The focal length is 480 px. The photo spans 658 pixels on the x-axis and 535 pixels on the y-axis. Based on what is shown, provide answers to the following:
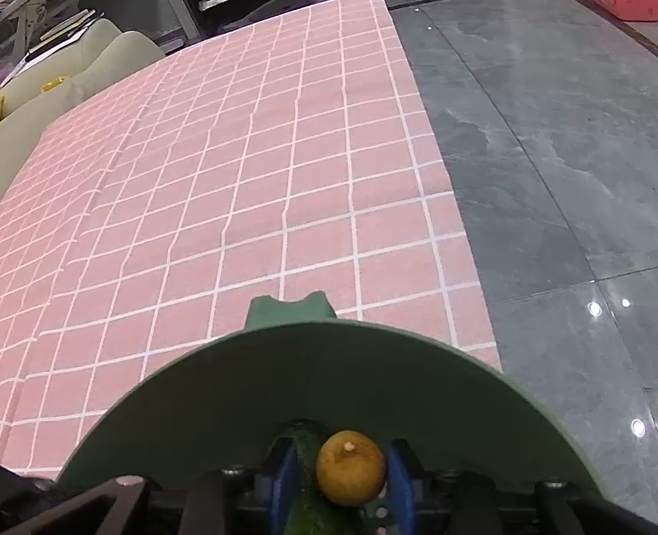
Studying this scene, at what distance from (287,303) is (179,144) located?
1.255 feet

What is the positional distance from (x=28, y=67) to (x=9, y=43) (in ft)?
1.795

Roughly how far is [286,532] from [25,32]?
1.936 m

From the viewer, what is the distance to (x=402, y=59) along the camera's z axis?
0.464 m

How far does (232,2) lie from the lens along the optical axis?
223.8 centimetres

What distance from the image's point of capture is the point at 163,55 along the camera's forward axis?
55.30 inches

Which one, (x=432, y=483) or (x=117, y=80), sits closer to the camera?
(x=432, y=483)

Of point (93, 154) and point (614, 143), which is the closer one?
point (93, 154)

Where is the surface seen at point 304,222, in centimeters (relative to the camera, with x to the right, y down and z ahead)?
(-1.7, -3.1, 32.8)

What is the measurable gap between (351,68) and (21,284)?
410 millimetres

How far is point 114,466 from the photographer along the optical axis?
6.27 inches

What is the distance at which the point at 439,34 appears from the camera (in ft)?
4.859

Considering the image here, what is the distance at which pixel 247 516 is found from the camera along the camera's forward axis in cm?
9.0

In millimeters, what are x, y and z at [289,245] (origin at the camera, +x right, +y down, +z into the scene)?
(-26, -15, 317)

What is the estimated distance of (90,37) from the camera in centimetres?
119.3

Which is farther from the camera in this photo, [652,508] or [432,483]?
[652,508]

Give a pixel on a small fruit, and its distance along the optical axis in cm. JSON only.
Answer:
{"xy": [349, 468], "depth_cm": 13.2}

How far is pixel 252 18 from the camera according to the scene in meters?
1.960
